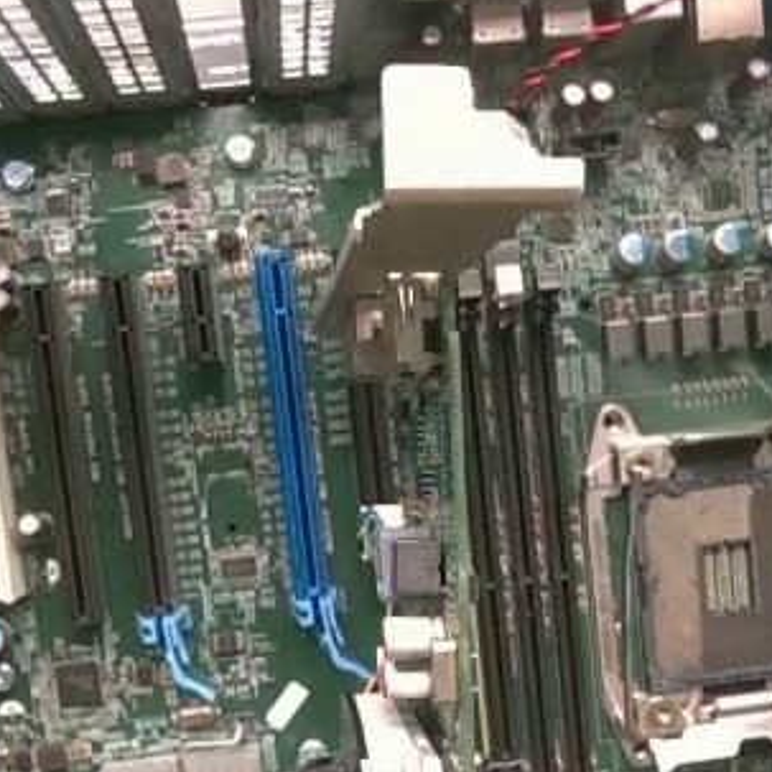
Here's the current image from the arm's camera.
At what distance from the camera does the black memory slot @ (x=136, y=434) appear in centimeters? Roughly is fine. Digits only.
26

